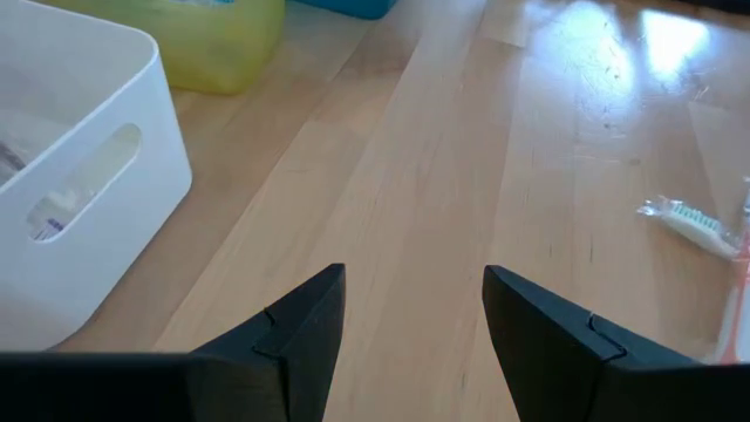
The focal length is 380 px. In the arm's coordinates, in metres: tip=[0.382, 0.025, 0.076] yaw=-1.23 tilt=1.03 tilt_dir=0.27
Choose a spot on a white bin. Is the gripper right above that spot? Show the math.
White bin: at (89, 129)
Where the gripper would land: (381, 368)
Offset right in the picture ≈ -0.118 m
Offset up in the picture ≈ 0.059 m
Picture right, in the arm's axes = (cos(yaw), sin(yaw)) = (cos(-1.23), sin(-1.23)) = (0.334, -0.942)
Picture up, in the arm's axes = (-sin(yaw), cos(yaw)) = (0.942, 0.334)
Move = offset right * picture right + offset up * picture up = -0.118 * (0.334, -0.942) + 0.059 * (0.942, 0.334) = (0.016, 0.131) m
Target = tip + move = (0.382, 0.025) + (0.016, 0.131) = (0.398, 0.156) m
Distance to move = sqrt(0.016^2 + 0.131^2) = 0.132 m
Lined up (within 0.02 m)? 0.132 >= 0.02, so no
